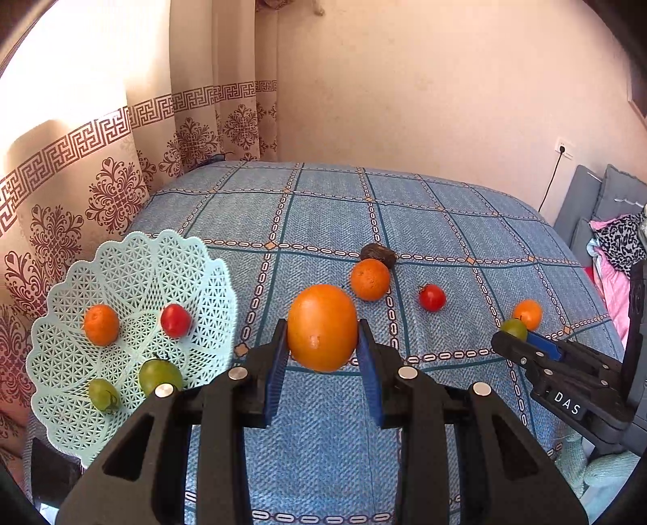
The span of the round orange at (322,318) from edge to edge is 1.3 inches.
The range from the camera to the red tomato at (176,320) is 6.7 inches.
The vector from the round orange at (322,318) to the pale blue lattice basket at (140,274) has a length of 8.1 inches.
